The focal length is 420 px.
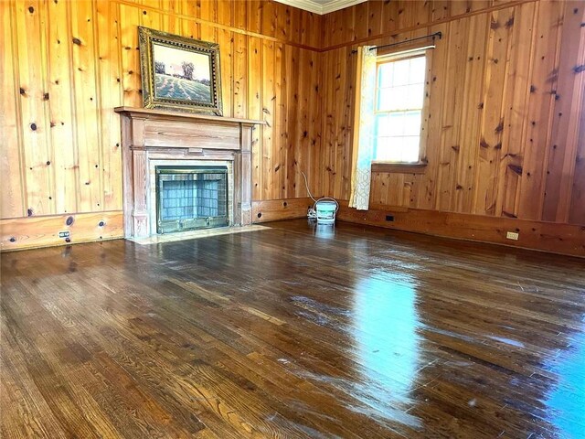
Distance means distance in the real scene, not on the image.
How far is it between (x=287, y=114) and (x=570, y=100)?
142 inches

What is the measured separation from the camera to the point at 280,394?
1665 mm

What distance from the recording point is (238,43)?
18.5 ft

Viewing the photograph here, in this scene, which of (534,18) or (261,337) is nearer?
(261,337)

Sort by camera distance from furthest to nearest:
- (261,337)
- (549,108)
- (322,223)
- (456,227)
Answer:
(322,223)
(456,227)
(549,108)
(261,337)

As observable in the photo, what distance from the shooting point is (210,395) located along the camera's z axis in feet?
5.42

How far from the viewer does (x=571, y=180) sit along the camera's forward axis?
4.31m

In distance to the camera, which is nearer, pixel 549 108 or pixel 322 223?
pixel 549 108

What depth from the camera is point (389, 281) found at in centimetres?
326

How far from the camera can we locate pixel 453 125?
5.18 metres

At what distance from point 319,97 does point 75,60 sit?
11.9ft

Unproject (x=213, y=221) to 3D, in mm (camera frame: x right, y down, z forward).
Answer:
(-1046, 30, 5539)

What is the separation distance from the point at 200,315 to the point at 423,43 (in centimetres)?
463

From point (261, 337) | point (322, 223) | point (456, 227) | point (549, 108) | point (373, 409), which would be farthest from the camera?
point (322, 223)

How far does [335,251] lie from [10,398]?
10.3 ft

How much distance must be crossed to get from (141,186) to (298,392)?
3.71 metres

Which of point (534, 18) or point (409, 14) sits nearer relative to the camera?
point (534, 18)

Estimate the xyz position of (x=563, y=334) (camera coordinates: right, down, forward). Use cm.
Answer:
(149, 63, 230)

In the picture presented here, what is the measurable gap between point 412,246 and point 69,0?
14.4ft

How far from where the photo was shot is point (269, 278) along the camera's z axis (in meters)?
3.29

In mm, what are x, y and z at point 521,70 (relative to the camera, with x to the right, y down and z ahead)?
(2516, -1632, 4598)

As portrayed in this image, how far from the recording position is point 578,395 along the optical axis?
1.69 metres

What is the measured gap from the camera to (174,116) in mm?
4887
